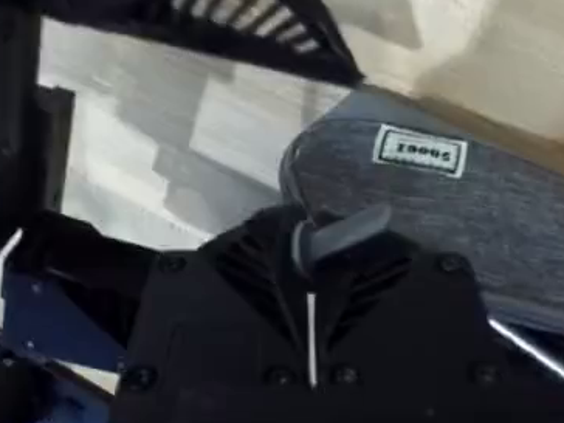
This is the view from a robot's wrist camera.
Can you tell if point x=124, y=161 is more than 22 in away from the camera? No.
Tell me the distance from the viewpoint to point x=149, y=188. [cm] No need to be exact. Somewhere near 34 cm.
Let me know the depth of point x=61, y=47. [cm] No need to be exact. I'd say 33 cm.
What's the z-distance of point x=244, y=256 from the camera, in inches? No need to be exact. 6 in from the camera.
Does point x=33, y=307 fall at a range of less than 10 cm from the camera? No.
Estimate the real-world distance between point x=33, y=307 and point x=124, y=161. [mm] About 140 mm, straight-line.
